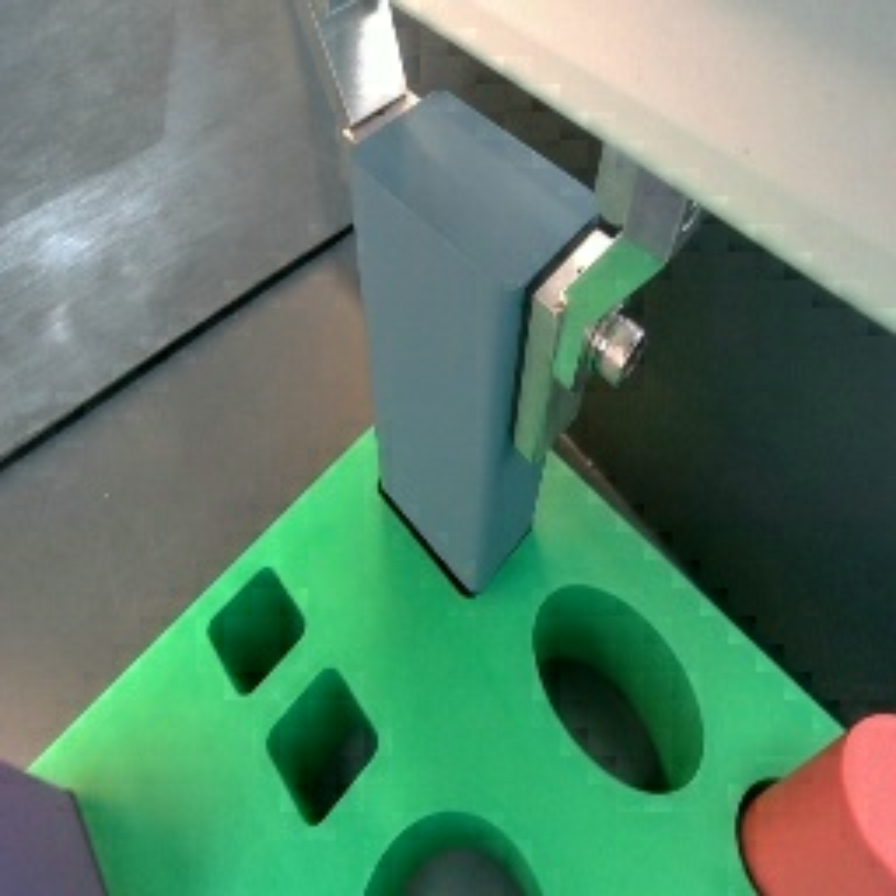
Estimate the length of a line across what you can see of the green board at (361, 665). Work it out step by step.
Real size ≈ 20.5 cm
Edge pixels: (134, 665), (775, 665)
Size in pixels = 775 − 134 = 641 px
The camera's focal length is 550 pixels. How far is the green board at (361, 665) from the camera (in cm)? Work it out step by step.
Depth = focal length × real size / size in pixels = 550 × 20.5 / 641 = 17.6 cm
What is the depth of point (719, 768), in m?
0.15
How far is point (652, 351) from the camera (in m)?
0.22
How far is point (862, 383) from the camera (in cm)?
16.7
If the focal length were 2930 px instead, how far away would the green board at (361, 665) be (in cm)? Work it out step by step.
Depth = focal length × real size / size in pixels = 2930 × 20.5 / 641 = 93.7 cm
